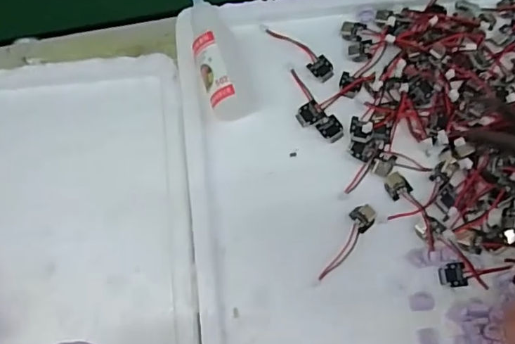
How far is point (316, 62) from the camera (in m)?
0.295
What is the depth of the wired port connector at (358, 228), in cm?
27.4
